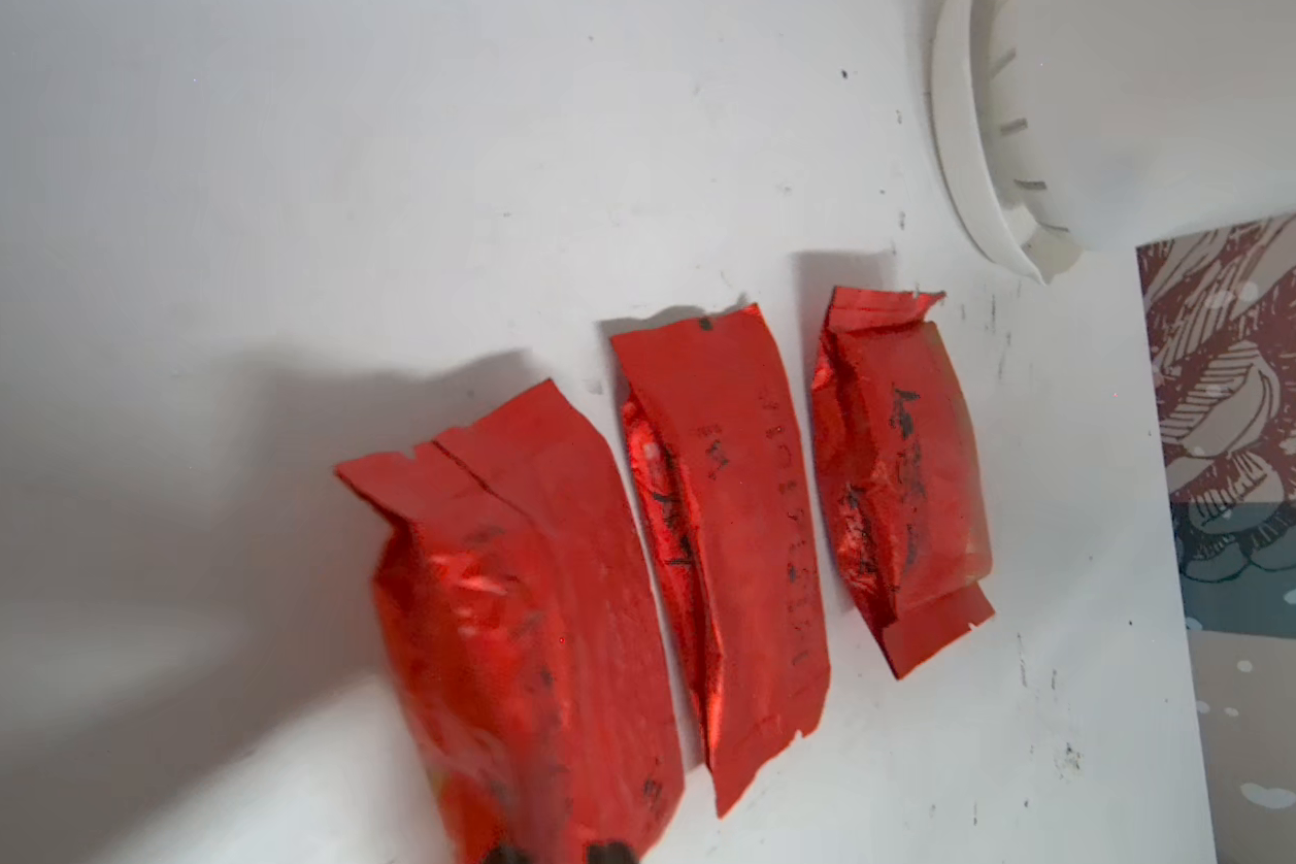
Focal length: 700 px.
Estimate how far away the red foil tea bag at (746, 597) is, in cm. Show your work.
Real size ≈ 10.4 cm
Edge pixels: (687, 320), (780, 751)
Size in pixels = √((780 − 687)² + (751 − 320)²) = 441 px
Depth = focal length × real size ÷ size in pixels = 700 × 10.4 ÷ 441 = 16.5 cm
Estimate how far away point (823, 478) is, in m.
0.20
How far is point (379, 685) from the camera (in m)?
0.12
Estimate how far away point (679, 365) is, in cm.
16.0
